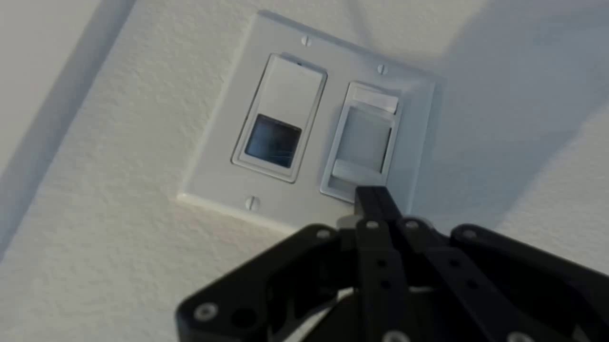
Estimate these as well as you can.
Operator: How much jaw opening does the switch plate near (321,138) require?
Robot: 11.3 centimeters.
